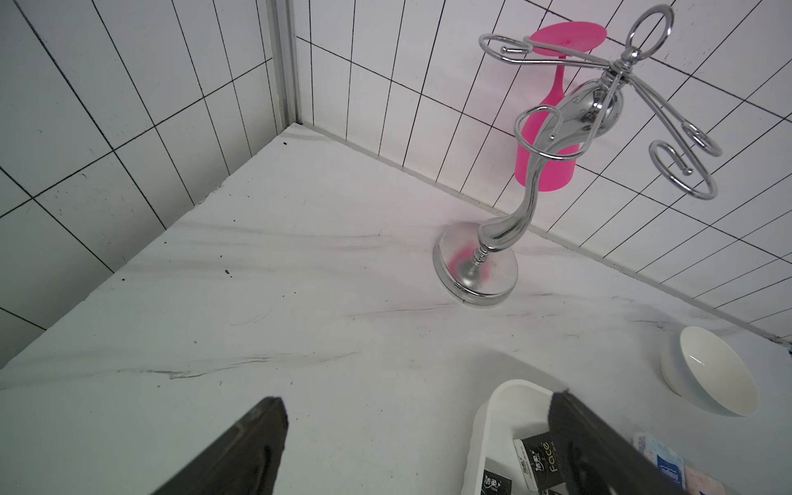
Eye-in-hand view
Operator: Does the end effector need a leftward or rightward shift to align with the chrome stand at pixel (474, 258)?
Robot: right
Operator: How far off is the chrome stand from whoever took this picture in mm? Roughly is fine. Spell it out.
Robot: four hundred forty-eight millimetres
